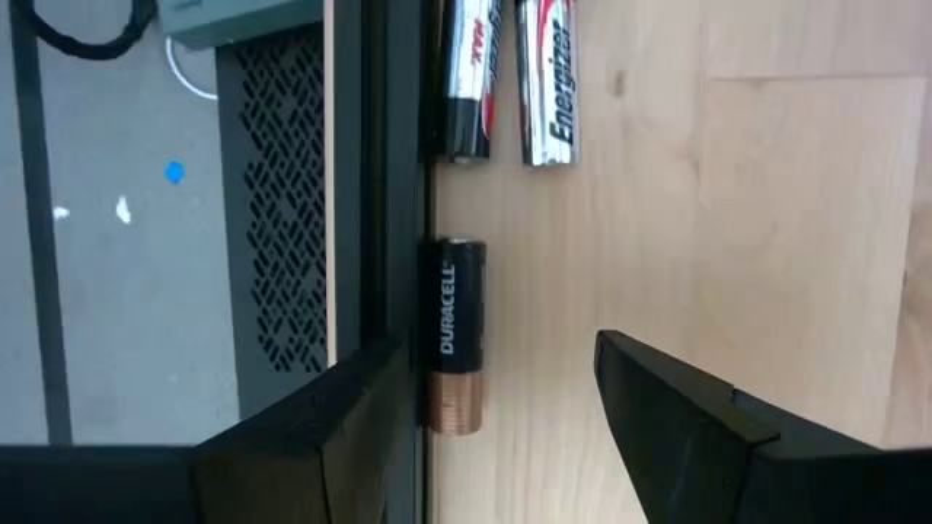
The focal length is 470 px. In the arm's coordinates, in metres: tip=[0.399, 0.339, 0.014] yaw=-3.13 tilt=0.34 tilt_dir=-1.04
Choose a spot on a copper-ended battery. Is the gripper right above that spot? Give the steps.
Copper-ended battery: at (453, 354)
Going straight down, the gripper lands at: (518, 337)
Offset right in the image ≈ -0.014 m
Offset up in the image ≈ -0.002 m
Image right, in the arm's axes = (cos(yaw), sin(yaw)) = (cos(-3.13), sin(-3.13)) = (-1.000, -0.012)
Image up, in the arm's axes = (-sin(yaw), cos(yaw)) = (0.012, -1.000)
Move = offset right * image right + offset up * image up = -0.014 * (-1.000, -0.012) + (-0.002) * (0.012, -1.000) = (0.014, 0.002) m
Target = tip + move = (0.399, 0.339) + (0.014, 0.002) = (0.413, 0.341) m
Distance to move = sqrt(0.014^2 + 0.002^2) = 0.014 m
Lined up (within 0.02 m)? 0.014 < 0.02, so yes
